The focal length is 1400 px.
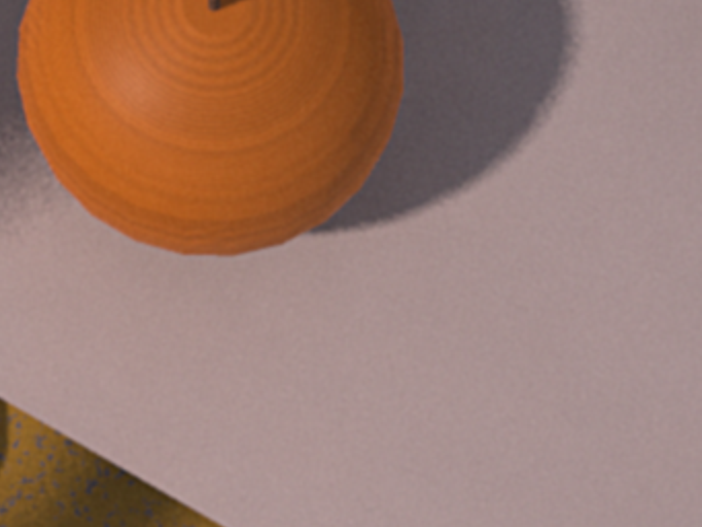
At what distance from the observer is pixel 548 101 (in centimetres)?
35.6

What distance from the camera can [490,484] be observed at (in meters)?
0.339

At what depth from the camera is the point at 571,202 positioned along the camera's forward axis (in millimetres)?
352

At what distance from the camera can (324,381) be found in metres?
0.339
